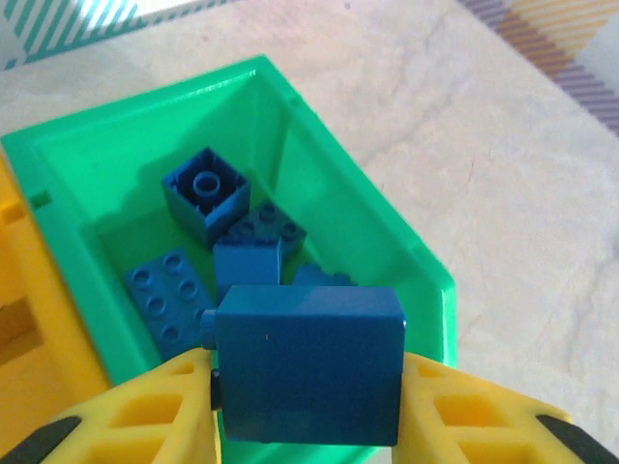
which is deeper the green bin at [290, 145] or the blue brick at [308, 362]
green bin
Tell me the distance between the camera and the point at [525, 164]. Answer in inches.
11.5
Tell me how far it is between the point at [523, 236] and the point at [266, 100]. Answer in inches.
7.8
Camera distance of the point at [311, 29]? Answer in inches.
12.7
